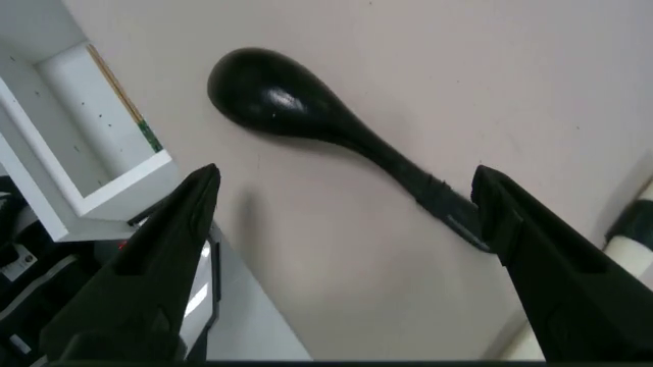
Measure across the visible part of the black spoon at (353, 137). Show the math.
Real size ≈ 12.2 cm
Opposite edges: (215, 66), (450, 188)
Apparent size = √((450 - 215)² + (188 - 66)²) = 265 px
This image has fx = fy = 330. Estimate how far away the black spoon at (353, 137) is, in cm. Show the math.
Depth = focal length × real size / apparent size = 330 × 12.2 / 265 = 15.2 cm
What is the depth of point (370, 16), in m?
0.174
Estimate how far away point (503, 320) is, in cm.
16.0
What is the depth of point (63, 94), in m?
0.549
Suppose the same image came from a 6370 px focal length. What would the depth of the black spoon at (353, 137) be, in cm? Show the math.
Depth = focal length × real size / apparent size = 6370 × 12.2 / 265 = 293.3 cm
